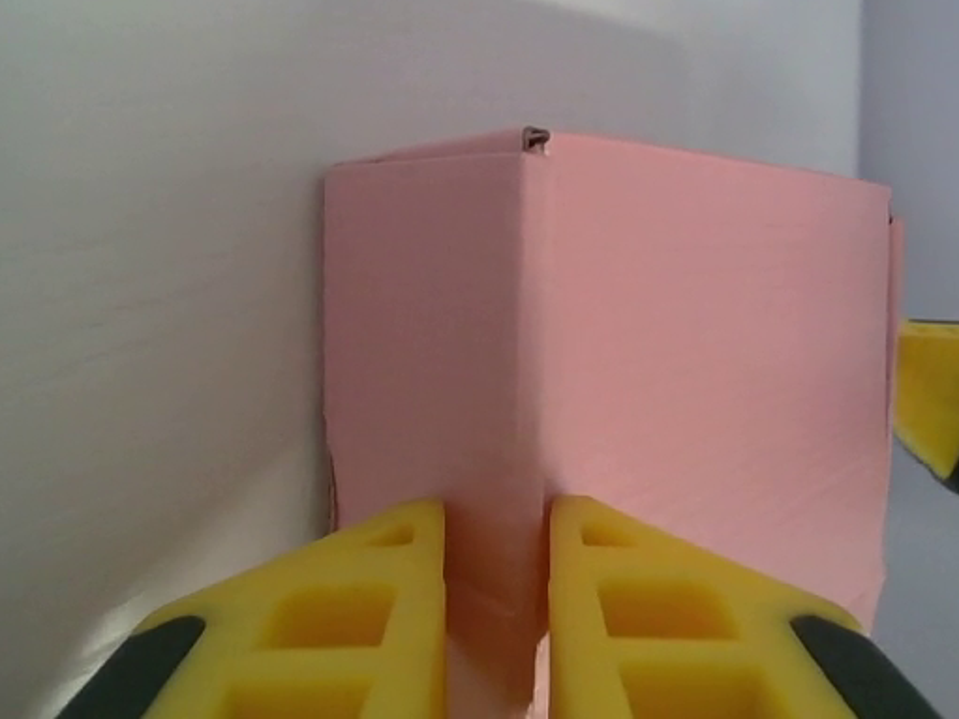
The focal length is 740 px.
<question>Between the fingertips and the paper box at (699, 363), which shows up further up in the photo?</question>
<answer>the paper box at (699, 363)</answer>
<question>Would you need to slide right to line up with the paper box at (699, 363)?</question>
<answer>yes</answer>
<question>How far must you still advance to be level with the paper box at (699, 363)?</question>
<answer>3.9 cm</answer>
